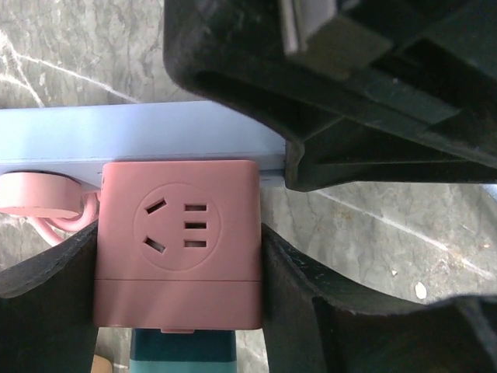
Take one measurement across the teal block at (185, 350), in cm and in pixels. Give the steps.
True size ~ 3.9 cm
Endpoints: (130, 350), (236, 350)
Size in pixels = 236 - 130 = 106 px
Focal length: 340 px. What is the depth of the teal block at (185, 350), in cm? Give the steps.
Depth = focal length * true size / size in pixels = 340 * 3.9 / 106 = 12.5 cm
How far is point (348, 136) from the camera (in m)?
0.101
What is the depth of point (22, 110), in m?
0.143
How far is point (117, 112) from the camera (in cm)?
13.9
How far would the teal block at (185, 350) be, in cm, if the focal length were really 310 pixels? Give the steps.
Depth = focal length * true size / size in pixels = 310 * 3.9 / 106 = 11.4 cm
